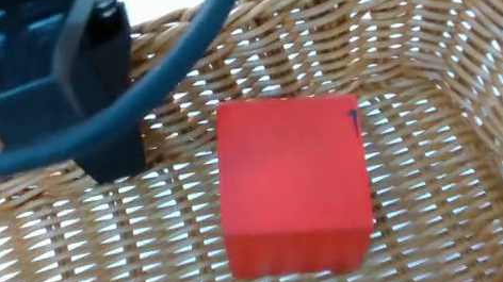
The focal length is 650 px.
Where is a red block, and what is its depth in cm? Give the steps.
Position in the image: (294, 181)
Opposite edges: (221, 190), (368, 182)
Apparent size = √((368 − 221)² + (190 − 182)²) = 147 px
Actual size ≈ 5.3 cm
Depth = focal length × actual size ÷ apparent size = 650 × 5.3 ÷ 147 = 23.4 cm
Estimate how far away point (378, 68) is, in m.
0.327
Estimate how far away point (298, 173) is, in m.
0.235
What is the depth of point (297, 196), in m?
0.232
